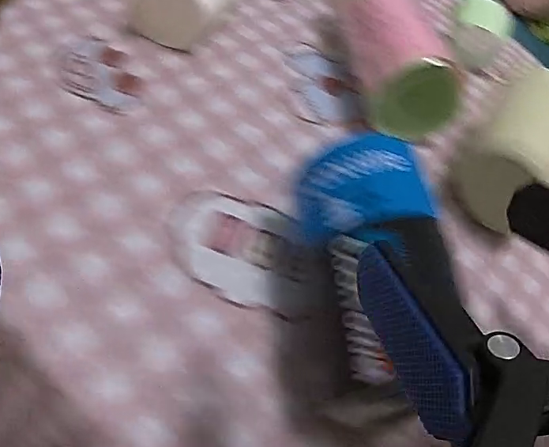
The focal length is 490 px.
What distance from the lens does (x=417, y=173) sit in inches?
7.89

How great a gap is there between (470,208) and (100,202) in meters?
0.212

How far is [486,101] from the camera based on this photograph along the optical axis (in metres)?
0.385

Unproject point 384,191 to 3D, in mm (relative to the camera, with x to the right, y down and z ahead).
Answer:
(44, -11, 190)

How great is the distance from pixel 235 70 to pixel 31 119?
135 millimetres

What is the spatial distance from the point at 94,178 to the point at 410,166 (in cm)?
14.5

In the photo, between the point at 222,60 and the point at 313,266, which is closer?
the point at 313,266

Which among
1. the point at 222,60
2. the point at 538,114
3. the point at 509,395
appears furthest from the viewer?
the point at 222,60

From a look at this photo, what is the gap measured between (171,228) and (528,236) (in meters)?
0.151

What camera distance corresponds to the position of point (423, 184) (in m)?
0.200

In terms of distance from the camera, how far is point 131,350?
0.183m

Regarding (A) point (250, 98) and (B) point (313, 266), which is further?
(A) point (250, 98)

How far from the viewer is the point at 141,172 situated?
23.2cm

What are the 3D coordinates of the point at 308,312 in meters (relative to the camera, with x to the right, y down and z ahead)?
(0.016, 0.041, 0.220)

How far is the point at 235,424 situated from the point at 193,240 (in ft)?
0.284

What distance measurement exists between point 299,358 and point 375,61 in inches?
7.05

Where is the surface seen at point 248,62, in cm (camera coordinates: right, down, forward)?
(-1.6, -10.6, 31.0)

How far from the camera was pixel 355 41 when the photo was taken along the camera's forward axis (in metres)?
0.306

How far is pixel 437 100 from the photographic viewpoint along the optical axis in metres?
0.284

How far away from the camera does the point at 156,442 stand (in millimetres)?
167

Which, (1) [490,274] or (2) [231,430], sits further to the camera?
(1) [490,274]

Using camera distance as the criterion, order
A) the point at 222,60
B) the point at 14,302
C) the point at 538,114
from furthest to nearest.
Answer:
the point at 222,60 > the point at 538,114 > the point at 14,302

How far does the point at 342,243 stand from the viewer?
0.193 m
